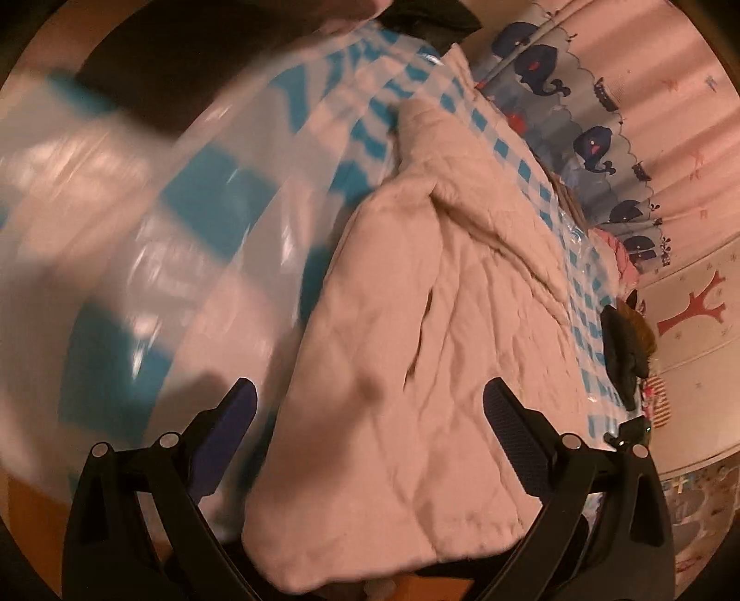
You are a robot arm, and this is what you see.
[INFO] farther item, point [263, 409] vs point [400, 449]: point [400, 449]
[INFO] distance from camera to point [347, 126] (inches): 10.1
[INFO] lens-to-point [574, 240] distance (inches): 31.5
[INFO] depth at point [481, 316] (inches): 11.2
